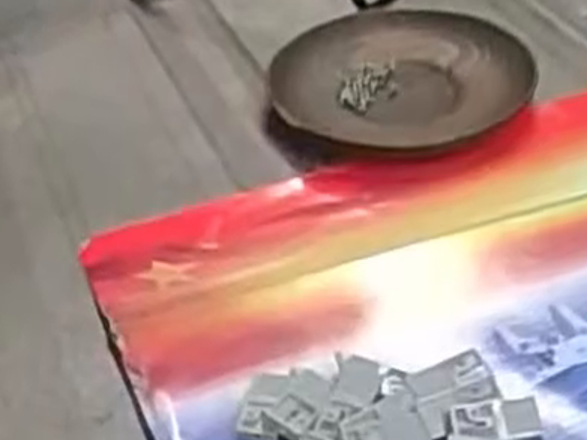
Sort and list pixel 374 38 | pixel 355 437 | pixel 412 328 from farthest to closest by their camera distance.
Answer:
1. pixel 374 38
2. pixel 412 328
3. pixel 355 437

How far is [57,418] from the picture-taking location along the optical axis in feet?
1.192

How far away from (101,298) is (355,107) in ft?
0.501

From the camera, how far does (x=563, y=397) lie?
1.169 ft

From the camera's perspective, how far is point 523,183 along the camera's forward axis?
0.444 meters

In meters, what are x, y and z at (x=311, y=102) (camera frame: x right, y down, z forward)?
(0.008, -0.053, 0.505)

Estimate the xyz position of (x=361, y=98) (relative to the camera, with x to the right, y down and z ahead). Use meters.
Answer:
(0.031, -0.056, 0.511)

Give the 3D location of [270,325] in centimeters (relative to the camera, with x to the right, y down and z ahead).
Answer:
(-0.8, 3.7, 38.7)

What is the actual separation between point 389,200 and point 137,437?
15.1 centimetres

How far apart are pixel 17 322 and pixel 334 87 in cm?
18.3

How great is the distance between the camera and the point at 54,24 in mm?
608

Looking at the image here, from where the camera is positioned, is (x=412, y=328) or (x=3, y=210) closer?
(x=412, y=328)

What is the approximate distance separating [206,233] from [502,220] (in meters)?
0.115

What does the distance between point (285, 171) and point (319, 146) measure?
18mm

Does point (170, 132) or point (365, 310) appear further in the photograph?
point (170, 132)

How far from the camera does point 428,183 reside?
0.452 m

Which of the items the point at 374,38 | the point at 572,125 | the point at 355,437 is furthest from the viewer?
the point at 374,38

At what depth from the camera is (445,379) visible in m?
0.355

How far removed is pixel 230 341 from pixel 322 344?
0.032 metres

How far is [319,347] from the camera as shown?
37.6cm

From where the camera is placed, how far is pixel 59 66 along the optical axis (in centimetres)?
55.6

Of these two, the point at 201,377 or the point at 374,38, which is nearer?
the point at 201,377

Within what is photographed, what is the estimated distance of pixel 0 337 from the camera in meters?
0.394
